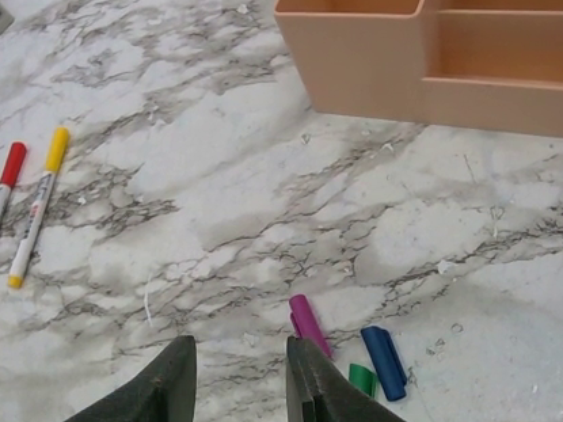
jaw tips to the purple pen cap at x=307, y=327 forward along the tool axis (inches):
3.7
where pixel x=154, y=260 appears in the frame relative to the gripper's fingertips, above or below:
above
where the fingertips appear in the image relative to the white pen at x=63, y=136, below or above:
below
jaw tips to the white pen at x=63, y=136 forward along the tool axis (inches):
11.8
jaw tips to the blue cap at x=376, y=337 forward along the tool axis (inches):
3.2
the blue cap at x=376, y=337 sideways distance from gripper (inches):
2.7 right
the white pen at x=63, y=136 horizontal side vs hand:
left
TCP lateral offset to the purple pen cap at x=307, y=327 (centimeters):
3.2 right
